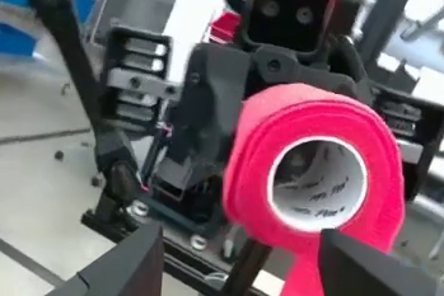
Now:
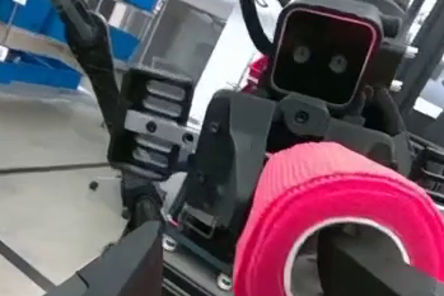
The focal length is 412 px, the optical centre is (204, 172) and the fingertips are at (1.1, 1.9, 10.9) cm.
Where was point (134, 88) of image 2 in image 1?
[115, 46]
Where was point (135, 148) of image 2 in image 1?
[118, 104]
